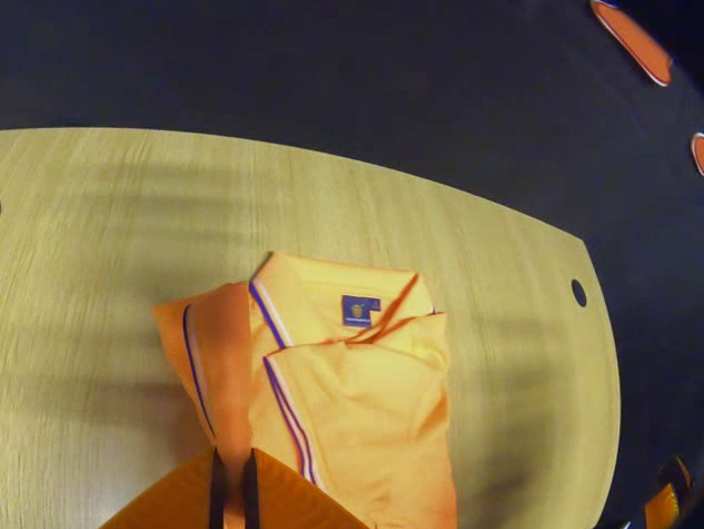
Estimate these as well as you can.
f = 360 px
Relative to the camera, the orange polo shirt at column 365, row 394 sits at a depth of 27.2 centimeters.
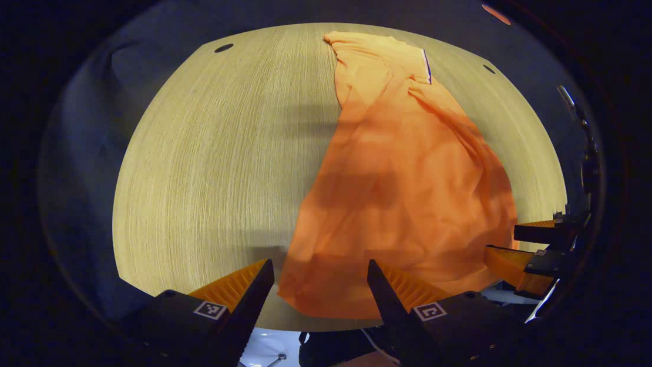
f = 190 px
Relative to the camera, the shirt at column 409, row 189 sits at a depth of 19.6 centimeters.
